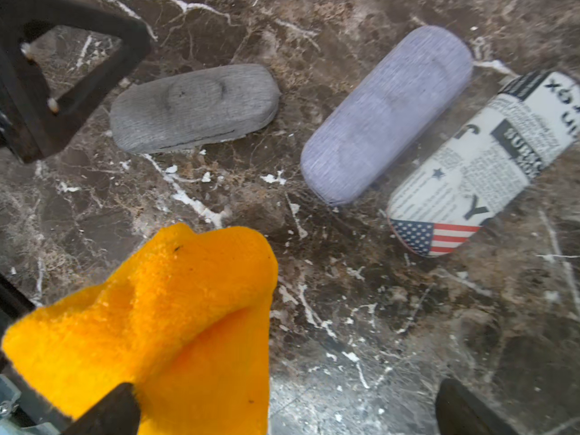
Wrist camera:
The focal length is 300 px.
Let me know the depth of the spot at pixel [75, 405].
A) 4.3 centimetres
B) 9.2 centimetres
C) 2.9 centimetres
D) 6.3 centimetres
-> B
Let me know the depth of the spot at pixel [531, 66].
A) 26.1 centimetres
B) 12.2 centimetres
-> A
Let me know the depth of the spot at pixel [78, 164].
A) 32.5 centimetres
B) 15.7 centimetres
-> A
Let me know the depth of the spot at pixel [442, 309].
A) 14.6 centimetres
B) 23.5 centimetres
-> B
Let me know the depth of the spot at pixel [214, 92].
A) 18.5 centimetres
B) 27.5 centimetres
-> B
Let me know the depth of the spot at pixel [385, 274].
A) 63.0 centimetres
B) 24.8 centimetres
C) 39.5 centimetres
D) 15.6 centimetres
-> B
